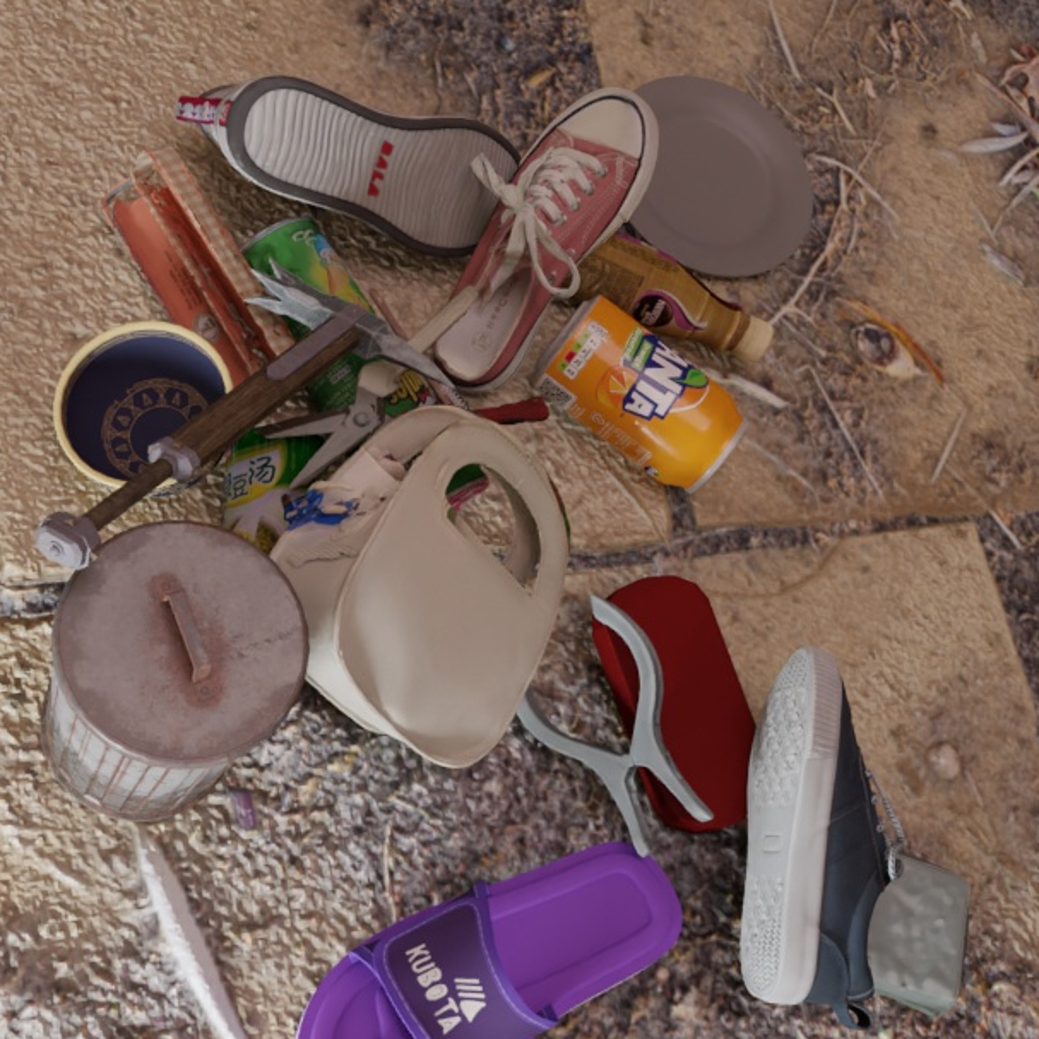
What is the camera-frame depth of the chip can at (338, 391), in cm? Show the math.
Edges: (247, 245), (370, 431)
Physical size across the view ≈ 15.0 cm
Size in the image = √((370 − 247)² + (431 − 245)²) = 223 px
Focal length ≈ 1570 px
Depth = focal length × physical size / size in the image = 1570 × 15.0 / 223 = 105.6 cm
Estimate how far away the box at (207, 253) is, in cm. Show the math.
Edges: (137, 163), (264, 366)
Physical size across the view ≈ 16.0 cm
Size in the image = √((264 − 137)² + (366 − 163)²) = 239 px
Depth = focal length × physical size / size in the image = 1570 × 16.0 / 239 = 105.1 cm
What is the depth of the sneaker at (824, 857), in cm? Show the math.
Edges: (817, 647), (800, 1005)
Physical size across the view ≈ 22.6 cm
Size in the image = √((817 − 800)² + (1005 − 647)²) = 358 px
Depth = focal length × physical size / size in the image = 1570 × 22.6 / 358 = 99.1 cm
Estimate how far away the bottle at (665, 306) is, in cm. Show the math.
Edges: (585, 257), (770, 343)
Physical size across the view ≈ 14.9 cm
Size in the image = √((770 − 585)² + (343 − 257)²) = 204 px
Depth = focal length × physical size / size in the image = 1570 × 14.9 / 204 = 114.7 cm
